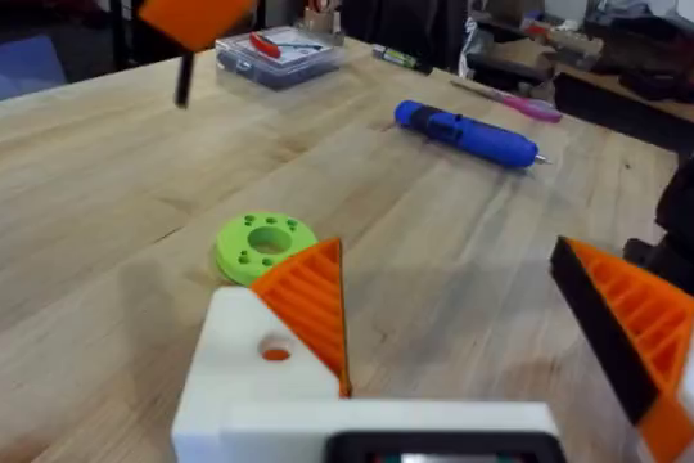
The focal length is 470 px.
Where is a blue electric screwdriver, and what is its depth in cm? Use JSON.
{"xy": [481, 139], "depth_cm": 63.6}
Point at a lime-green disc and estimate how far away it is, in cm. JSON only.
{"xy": [264, 237], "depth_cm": 42.6}
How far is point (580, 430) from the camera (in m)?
0.334
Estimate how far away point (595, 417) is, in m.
0.345
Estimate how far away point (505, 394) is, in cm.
34.8
